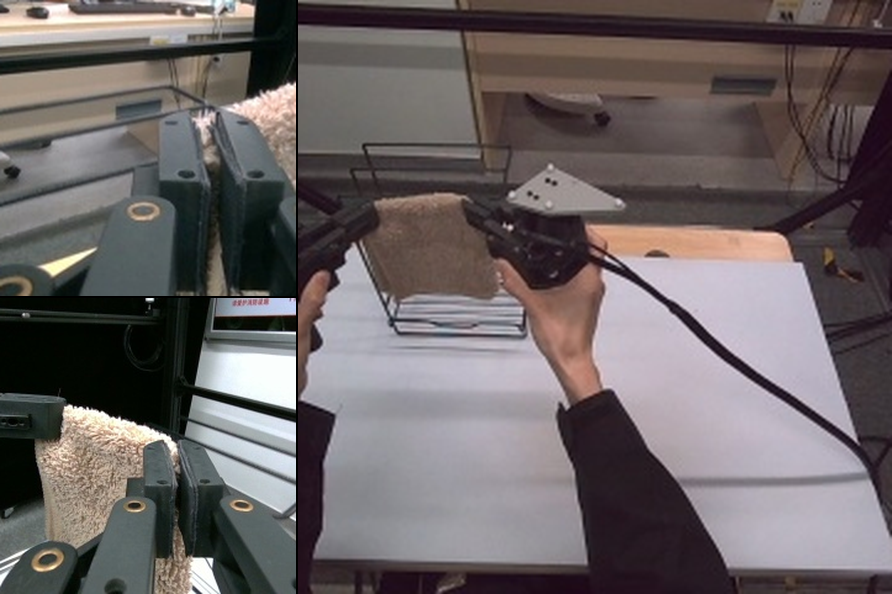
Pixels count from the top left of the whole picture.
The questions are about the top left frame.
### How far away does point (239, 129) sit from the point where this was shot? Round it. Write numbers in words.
ten centimetres

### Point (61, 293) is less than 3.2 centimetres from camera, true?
no

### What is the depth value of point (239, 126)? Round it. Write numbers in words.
ten centimetres

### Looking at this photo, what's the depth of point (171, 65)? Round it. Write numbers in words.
one hundred sixty-three centimetres

